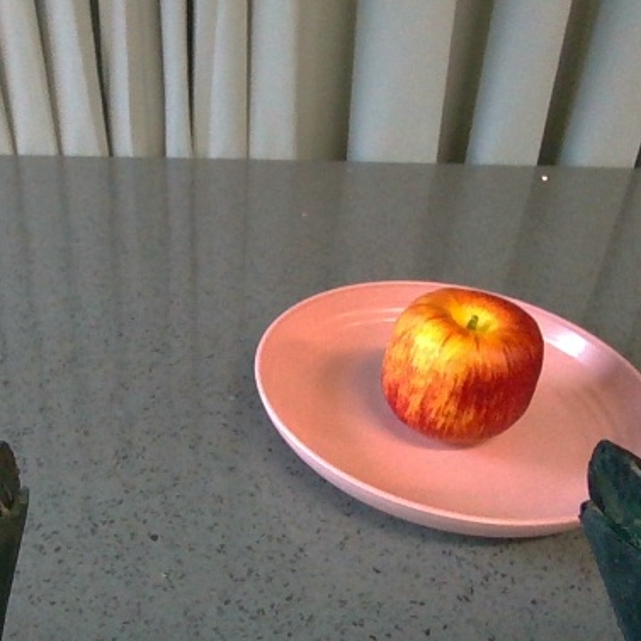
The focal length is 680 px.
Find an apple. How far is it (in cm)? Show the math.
Position in the image: (465, 363)
Endpoints: (388, 341), (534, 390)
Size in pixels = √((534 − 388)² + (390 − 341)²) = 154 px
True size ≈ 6.7 cm
Depth = focal length × true size ÷ size in pixels = 680 × 6.7 ÷ 154 = 29.6 cm
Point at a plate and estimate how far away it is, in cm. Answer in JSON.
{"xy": [334, 403], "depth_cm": 35.2}
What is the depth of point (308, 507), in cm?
29.4
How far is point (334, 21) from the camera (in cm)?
68.1
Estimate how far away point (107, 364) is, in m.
0.390
